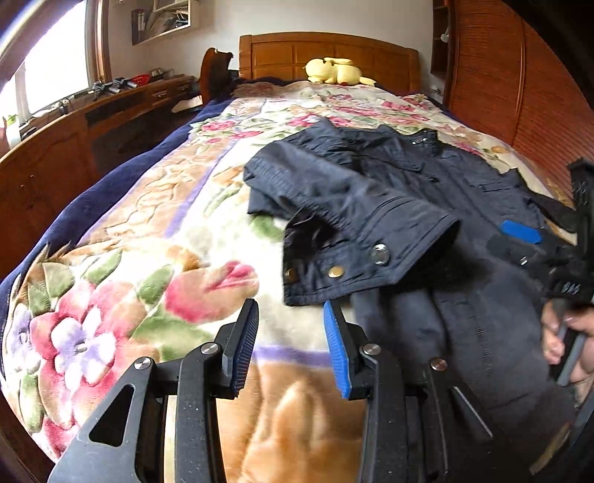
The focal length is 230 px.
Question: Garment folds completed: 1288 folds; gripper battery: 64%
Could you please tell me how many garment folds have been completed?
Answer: So far, 1288 folds have been completed.

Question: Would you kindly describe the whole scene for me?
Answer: A dark garment with metal buttons is spread over a bed with a flowery cover, and black gripper jaws with blue parts reach in from the bottom of the view. A second gripper device is held by a hand at the right. Behind them are a wooden headboard, a yellow plush toy, a cluttered desk and a bright window.

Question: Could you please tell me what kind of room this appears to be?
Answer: It appears to be a bedroom with wooden furniture.

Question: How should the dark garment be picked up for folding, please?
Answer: Please grip it gently by a layer of fabric, avoiding the metal buttons, and lift slowly so that it doesn't snag or bunch up.

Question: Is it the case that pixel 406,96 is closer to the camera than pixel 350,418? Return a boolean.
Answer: False

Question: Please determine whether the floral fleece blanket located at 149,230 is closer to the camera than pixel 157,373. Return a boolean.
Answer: False

